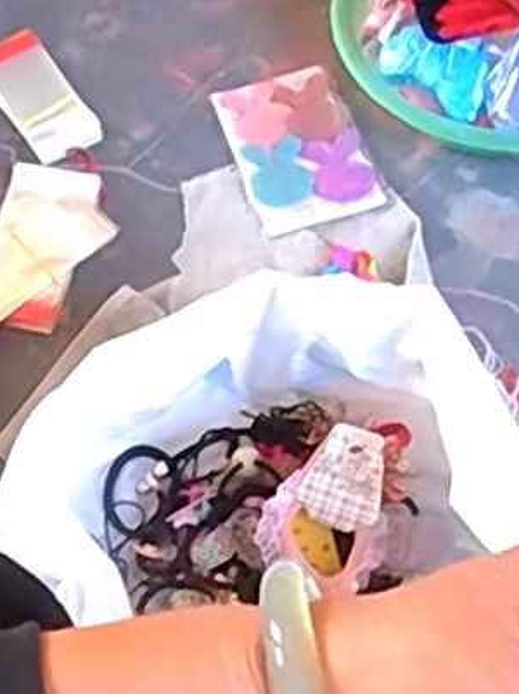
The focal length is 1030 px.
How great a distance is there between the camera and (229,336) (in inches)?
21.62

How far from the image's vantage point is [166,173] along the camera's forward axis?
0.76 m

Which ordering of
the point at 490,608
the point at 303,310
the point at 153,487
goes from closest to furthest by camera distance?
the point at 490,608 → the point at 303,310 → the point at 153,487

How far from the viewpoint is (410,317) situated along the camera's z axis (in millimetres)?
532

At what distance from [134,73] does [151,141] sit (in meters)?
0.07

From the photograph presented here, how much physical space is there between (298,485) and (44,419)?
0.14 meters

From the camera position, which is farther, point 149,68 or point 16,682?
point 149,68

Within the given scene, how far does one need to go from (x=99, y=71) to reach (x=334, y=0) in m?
0.20

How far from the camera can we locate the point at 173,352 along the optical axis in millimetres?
532

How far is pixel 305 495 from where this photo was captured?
0.56 metres

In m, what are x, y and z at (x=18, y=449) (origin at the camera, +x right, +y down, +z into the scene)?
(-0.115, 0.048, 0.485)

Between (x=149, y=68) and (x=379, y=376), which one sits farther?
(x=149, y=68)

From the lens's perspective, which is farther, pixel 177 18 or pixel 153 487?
pixel 177 18

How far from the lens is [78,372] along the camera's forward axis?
0.50 m

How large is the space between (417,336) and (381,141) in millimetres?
277

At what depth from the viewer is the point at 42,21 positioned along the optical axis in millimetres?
821

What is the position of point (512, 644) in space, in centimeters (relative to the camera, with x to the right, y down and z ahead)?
(6.5, 7.6, 27.1)

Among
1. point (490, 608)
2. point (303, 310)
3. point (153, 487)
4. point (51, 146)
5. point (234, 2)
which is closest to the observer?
point (490, 608)

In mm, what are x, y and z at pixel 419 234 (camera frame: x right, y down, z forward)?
(112, -79, 720)

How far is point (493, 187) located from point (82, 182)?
0.984 feet

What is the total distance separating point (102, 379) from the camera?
511 mm

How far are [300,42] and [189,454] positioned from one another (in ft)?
1.19

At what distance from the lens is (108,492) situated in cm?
63.2
